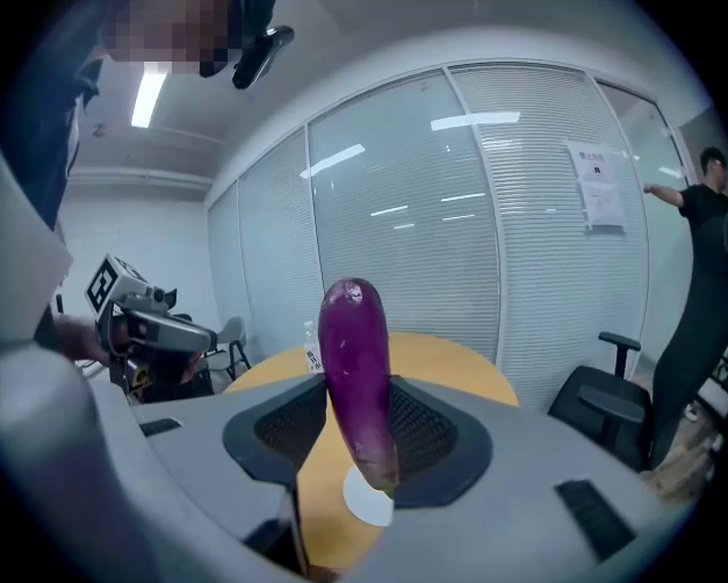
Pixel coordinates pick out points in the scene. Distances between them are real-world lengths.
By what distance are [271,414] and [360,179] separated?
1.189 metres

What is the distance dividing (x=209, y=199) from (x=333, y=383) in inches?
130.35

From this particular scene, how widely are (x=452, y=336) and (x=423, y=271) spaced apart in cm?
39.6

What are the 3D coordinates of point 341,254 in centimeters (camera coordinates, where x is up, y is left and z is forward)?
(24.0, 14.4, 113.0)

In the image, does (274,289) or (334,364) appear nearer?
(334,364)

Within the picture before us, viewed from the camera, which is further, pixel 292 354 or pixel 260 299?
pixel 260 299

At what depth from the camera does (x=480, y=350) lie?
840mm

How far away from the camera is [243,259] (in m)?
1.673

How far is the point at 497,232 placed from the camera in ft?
2.344

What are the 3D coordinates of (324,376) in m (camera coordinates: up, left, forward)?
(-0.053, 0.024, 0.102)

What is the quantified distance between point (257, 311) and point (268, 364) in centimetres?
118.0

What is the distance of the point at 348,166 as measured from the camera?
39.26 inches

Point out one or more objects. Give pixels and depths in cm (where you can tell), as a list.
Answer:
- plate (364, 505)
- eggplant (355, 367): 9.7 cm

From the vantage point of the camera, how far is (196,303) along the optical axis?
2.026 m

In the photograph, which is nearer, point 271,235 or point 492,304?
point 492,304

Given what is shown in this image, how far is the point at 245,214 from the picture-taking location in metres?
1.546

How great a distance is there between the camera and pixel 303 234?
48.85 inches

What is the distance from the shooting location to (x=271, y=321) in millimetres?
1604
